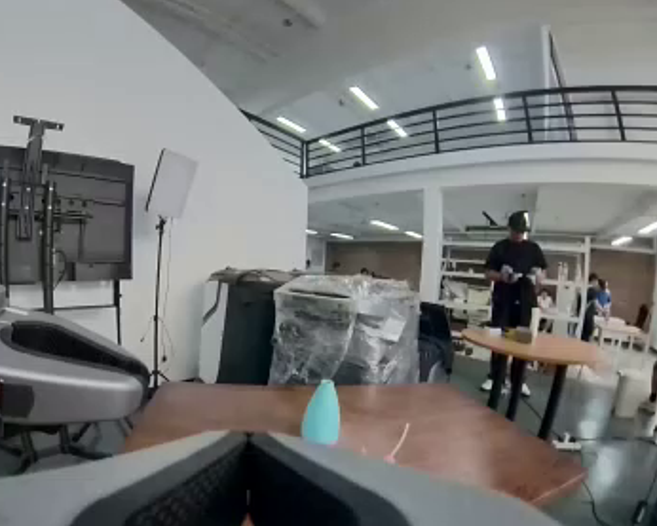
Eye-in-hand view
The estimated depth of the bottle seen at <319, 413> from the camera is 0.55 m.
Looking at the spot at pixel <352, 297> and the spot at pixel <137, 175>, the camera sits closer to the spot at pixel <352, 297>.
The range from the camera to the spot at pixel <223, 232> is 2.07 m.
The spot at pixel <221, 327> and the bottle seen at <319, 413> are 1.34 m apart.
Checking the spot at pixel <318, 82> against the spot at pixel <171, 168>, the farther from the camera turns out to be the spot at pixel <318, 82>.
From where the picture was taken, the spot at pixel <105, 141> is about 1.23 m away.
The spot at pixel <221, 327> has a depth from the camera of 1.70 m.
